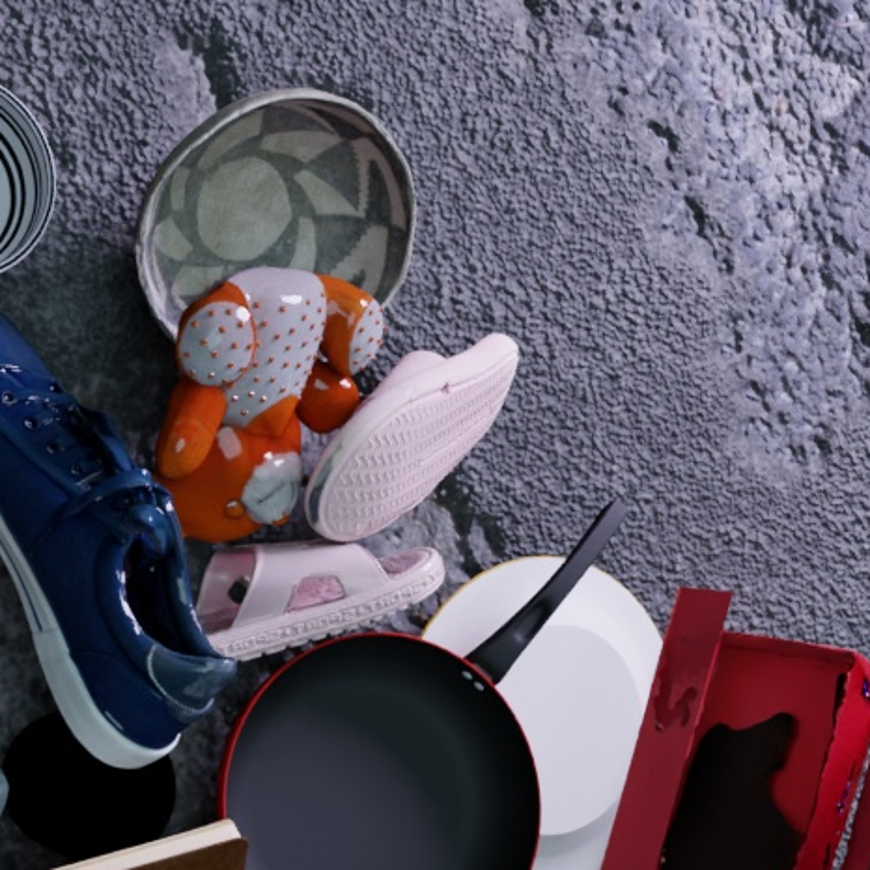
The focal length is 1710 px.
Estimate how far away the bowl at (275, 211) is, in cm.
104.2
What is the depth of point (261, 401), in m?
0.958
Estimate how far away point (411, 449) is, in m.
1.035
